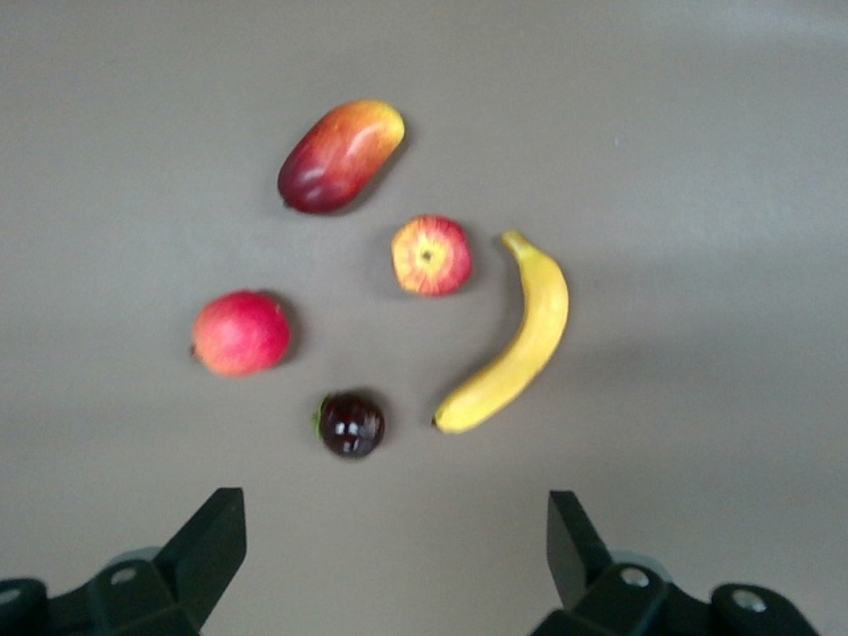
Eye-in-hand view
Q1. From the wrist camera, does the apple at (431, 252) show up left or right of the gripper?
A1. Looks like right.

Q2. Sideways adjustment for the banana in inches?
A2. I'd say 2.8 inches to the right.

Q3. What distance along the pointing axis separates the jaws from the banana in inches?
A3. Something like 11.4 inches.

Q4. Looking down the gripper's axis, how far ahead of the tips is the apple at (431, 252) in inches?
A4. 10.3 inches ahead.

